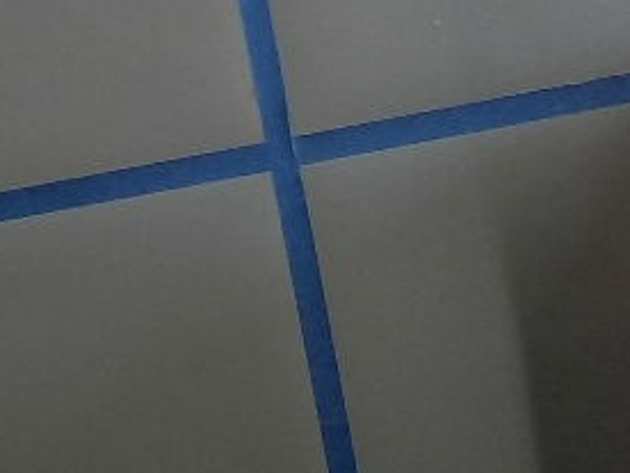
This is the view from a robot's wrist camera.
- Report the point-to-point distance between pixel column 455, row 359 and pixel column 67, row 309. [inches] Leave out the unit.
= 5.2
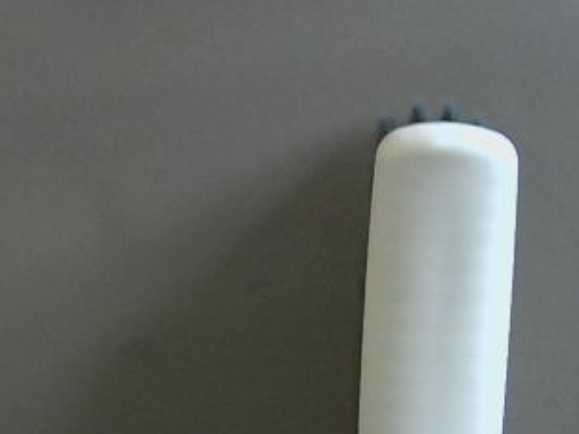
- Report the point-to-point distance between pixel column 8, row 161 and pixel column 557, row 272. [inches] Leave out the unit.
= 7.6
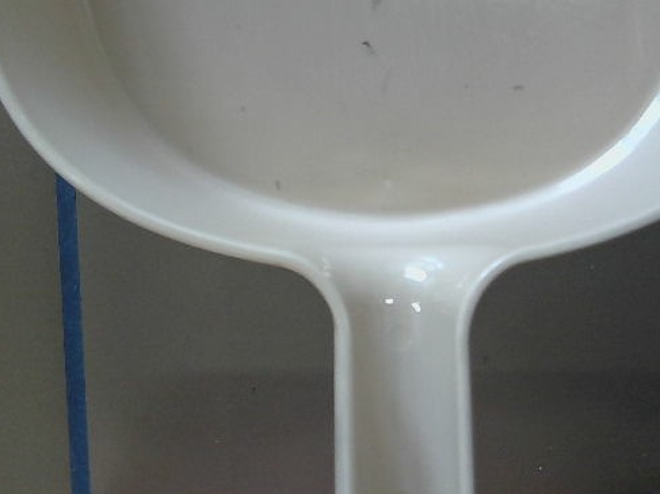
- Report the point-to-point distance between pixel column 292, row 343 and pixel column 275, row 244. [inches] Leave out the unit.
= 7.0
